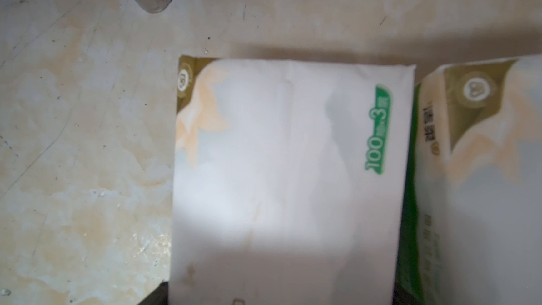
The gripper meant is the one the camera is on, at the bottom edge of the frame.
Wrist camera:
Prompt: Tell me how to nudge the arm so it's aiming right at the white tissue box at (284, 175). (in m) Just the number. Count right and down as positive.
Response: 0.003, -0.055

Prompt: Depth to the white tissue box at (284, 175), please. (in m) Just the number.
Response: 0.074

